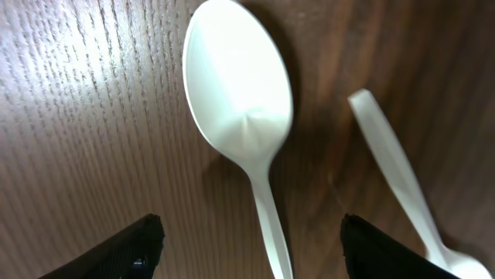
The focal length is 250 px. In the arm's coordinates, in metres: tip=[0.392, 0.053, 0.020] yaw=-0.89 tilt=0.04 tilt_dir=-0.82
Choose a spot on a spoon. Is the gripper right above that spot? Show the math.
Spoon: pixel (458, 263)
Going straight down, the gripper lands at: (244, 181)
Offset right in the picture ≈ 0.121 m
Offset up in the picture ≈ -0.051 m
Picture right, in the arm's axes = (cos(yaw), sin(yaw)) = (cos(-0.89), sin(-0.89)) = (0.629, -0.777)
Picture up, in the arm's axes = (-sin(yaw), cos(yaw)) = (0.777, 0.629)
Move = offset right × picture right + offset up × picture up = 0.121 × (0.629, -0.777) + (-0.051) × (0.777, 0.629) = (0.036, -0.126) m
Goal = tip + move = (0.392, 0.053) + (0.036, -0.126) = (0.428, -0.073) m
Distance to move = √(0.036² + (-0.126)²) = 0.131 m
Lined up (within 0.02 m)? 0.131 ≥ 0.02, so no
